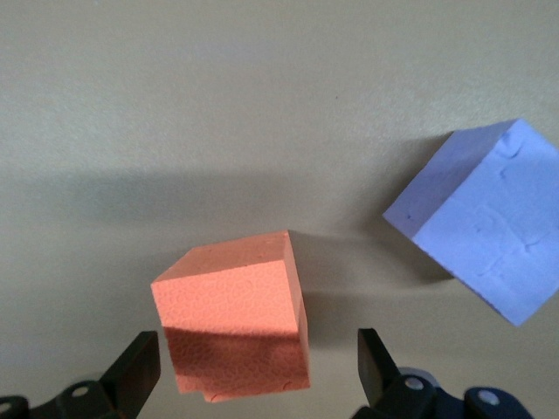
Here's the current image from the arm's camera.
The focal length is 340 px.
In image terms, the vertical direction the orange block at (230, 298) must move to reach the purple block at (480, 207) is up.
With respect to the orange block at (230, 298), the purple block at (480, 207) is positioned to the right in the frame.
